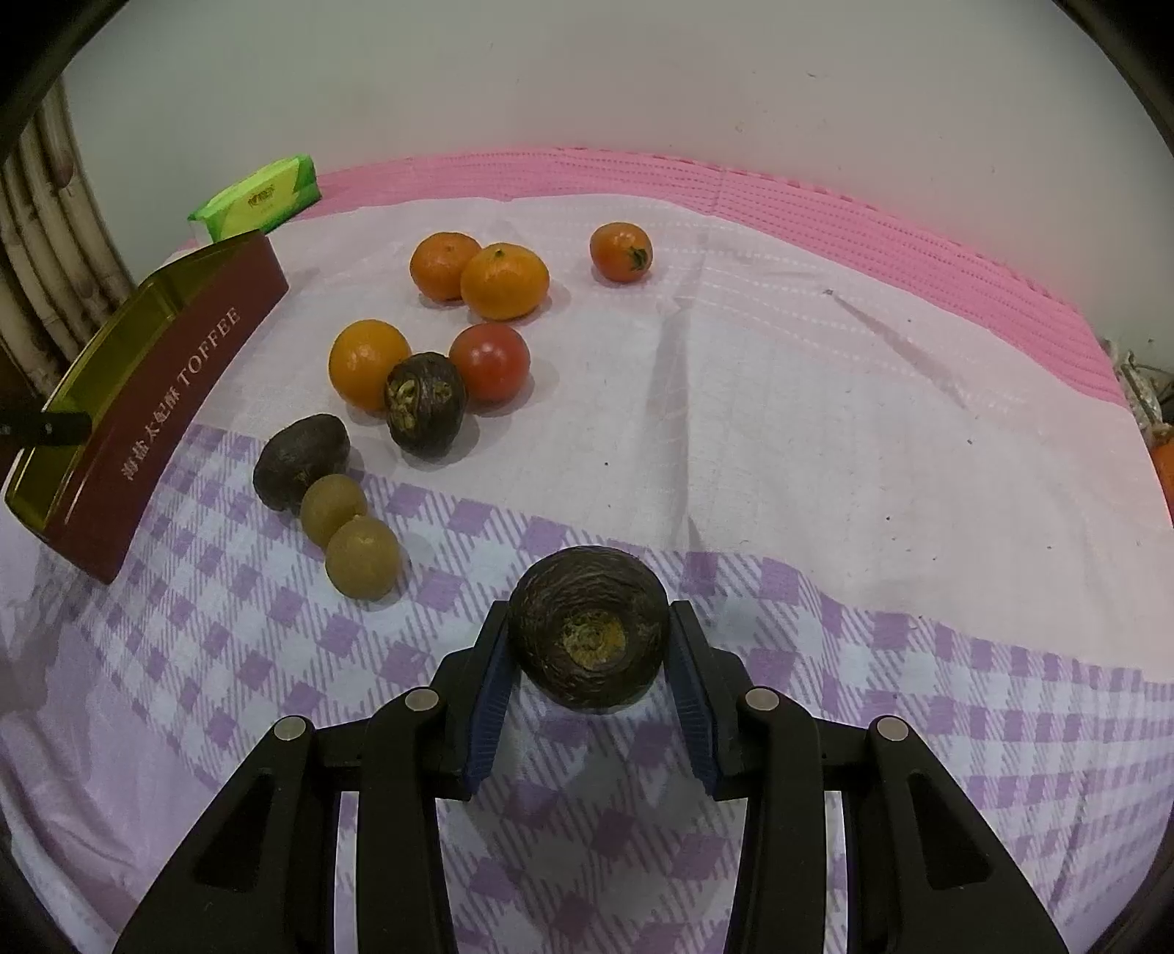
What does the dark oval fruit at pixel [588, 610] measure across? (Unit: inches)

1.5

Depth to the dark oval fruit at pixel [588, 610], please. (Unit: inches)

4.0

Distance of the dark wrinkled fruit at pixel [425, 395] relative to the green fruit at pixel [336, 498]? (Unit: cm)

4.4

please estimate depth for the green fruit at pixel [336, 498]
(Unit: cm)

12.6

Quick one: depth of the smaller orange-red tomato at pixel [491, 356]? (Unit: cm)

15.1

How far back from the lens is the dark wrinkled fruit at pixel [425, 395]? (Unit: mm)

137

